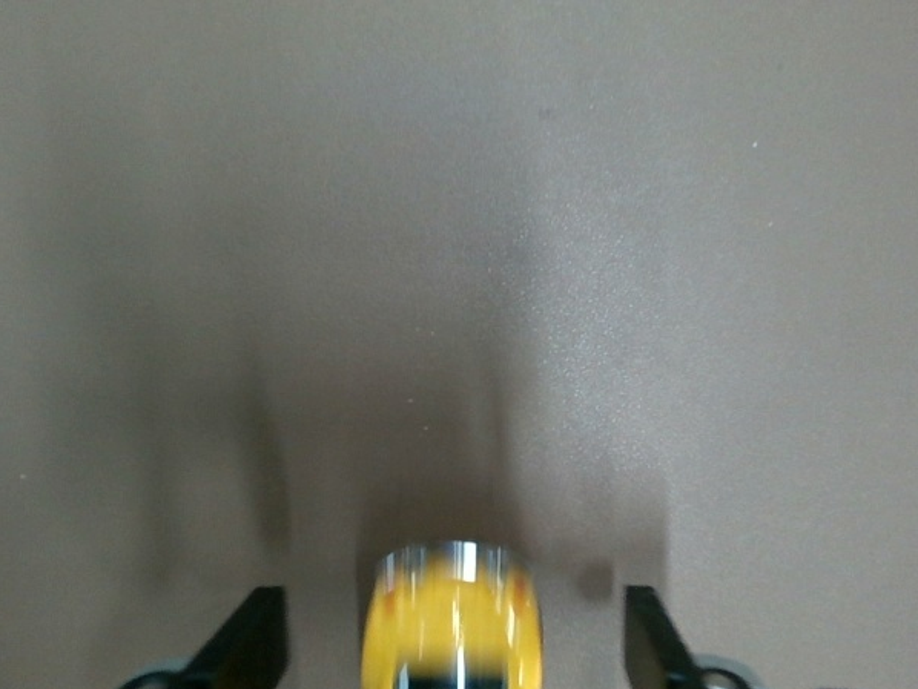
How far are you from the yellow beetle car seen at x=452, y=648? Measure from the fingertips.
1.6 in
